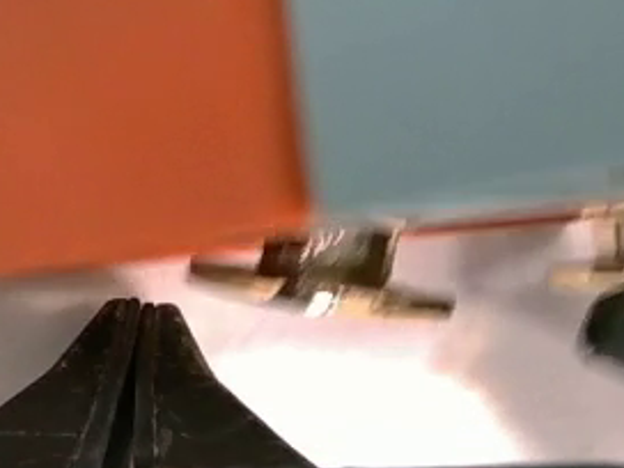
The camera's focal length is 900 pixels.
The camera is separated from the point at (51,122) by 10.3 cm.
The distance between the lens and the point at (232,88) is 7.8 cm.
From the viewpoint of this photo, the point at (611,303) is 18.7 cm away.
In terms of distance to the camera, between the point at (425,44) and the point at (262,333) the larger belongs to the point at (262,333).
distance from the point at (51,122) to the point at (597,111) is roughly 6.5 cm
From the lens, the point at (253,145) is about 7.7 cm away.
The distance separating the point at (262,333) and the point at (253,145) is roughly 9.6 cm.
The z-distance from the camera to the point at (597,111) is 5.8 cm.
